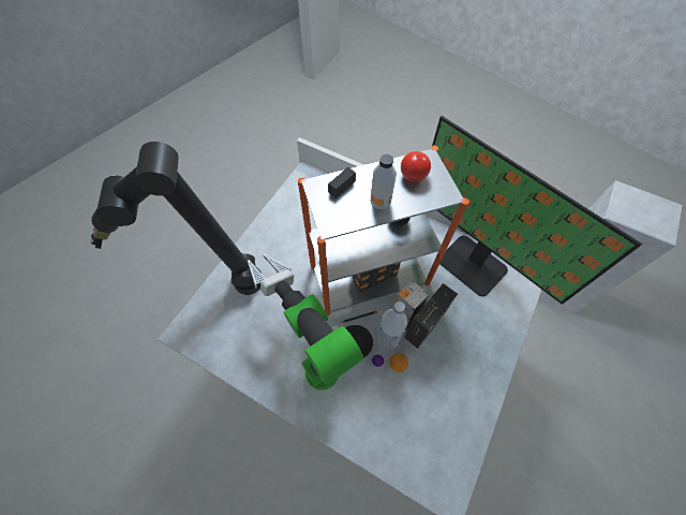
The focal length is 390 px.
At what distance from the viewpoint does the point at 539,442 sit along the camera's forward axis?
192.4 cm

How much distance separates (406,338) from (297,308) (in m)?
0.466

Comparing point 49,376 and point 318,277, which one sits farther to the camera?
point 49,376

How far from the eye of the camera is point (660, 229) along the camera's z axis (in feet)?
5.226

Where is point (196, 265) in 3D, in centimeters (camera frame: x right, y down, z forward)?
(-90.5, 5.0, 239.2)

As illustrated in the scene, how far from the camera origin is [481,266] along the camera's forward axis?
4.747ft

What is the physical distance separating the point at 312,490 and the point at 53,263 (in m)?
2.046

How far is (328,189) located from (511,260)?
0.680 m

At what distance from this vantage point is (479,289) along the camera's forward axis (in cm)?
140.3

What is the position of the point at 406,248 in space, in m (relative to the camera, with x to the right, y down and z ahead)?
(0.198, -0.028, 1.203)

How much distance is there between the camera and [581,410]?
1996 millimetres

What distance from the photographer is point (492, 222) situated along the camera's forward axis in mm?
1224

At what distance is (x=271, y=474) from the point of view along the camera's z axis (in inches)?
72.96

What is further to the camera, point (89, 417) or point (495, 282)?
point (89, 417)

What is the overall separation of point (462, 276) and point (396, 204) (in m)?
0.577

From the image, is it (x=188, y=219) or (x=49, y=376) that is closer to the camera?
(x=188, y=219)

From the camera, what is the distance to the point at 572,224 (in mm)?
1006

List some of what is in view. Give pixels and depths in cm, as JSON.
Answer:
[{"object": "monitor", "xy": [521, 223], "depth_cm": 113.6}, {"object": "block", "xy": [342, 182], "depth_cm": 96.7}, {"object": "bottle", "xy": [383, 182], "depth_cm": 88.5}, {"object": "box", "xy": [412, 300], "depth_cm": 118.4}]
